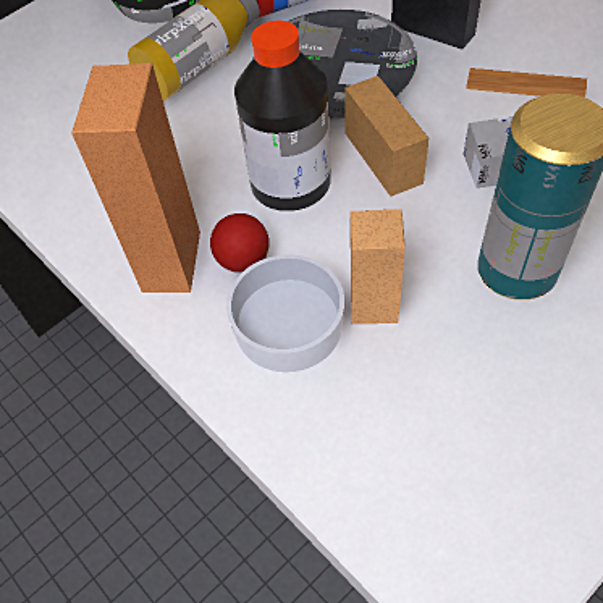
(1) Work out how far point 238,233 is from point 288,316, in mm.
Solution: 66
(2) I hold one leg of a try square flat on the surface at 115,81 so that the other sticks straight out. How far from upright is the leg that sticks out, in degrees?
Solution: 0
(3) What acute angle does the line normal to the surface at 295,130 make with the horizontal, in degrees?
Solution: 0
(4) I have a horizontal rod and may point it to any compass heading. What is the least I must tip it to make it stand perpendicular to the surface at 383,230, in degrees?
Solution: 90
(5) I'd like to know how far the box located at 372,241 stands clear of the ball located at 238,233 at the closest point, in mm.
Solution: 61
